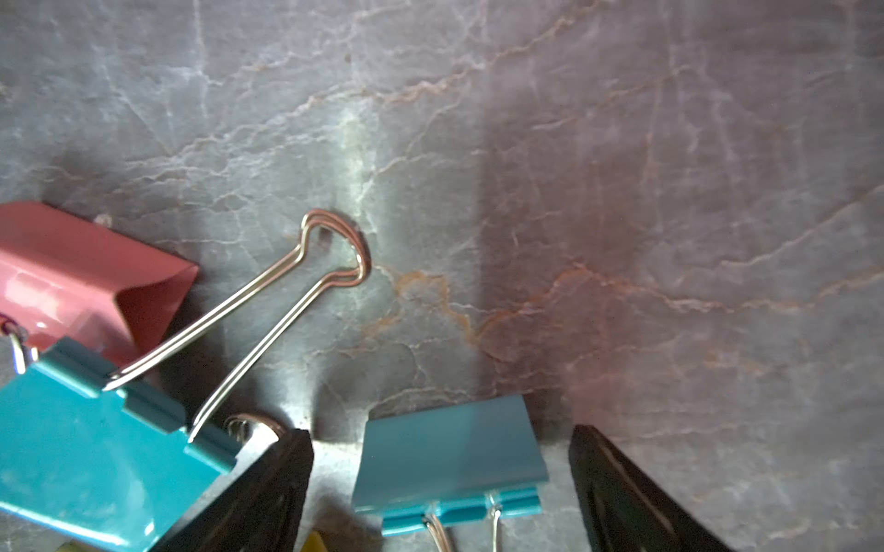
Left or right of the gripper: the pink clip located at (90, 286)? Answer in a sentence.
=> In this image, the pink clip located at (90, 286) sits on the gripper's left.
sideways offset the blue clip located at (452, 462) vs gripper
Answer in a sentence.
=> In the left-right direction, the blue clip located at (452, 462) is displaced from the claw by 4 mm to the right.
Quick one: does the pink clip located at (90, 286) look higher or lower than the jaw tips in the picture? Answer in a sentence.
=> In the picture, the pink clip located at (90, 286) appears higher than the jaw tips.
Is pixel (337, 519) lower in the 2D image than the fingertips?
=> Yes.
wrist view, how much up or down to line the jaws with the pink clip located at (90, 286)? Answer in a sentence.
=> Relative to where the jaws point in the wrist view, the pink clip located at (90, 286) is 50 mm up.
